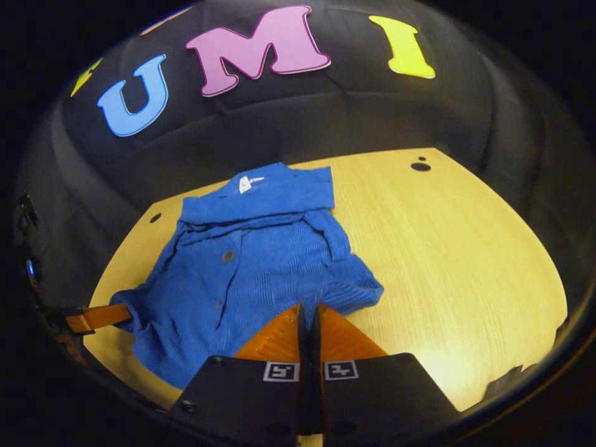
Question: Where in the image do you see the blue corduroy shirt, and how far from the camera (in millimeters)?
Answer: (254, 267), 277 millimeters

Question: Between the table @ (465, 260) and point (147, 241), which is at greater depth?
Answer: point (147, 241)

